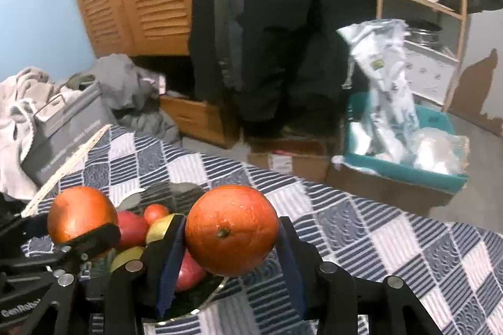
Input: If the teal box at (x=358, y=101) were slid sideways to the farther side edge of the photo, which edge would it reach, left or right?
Output: left
Input: Suppose two grippers wait at opposite side edges of the image. Which one, right or left, has the shorter reach to the teal box at (x=358, y=101)?
Output: right
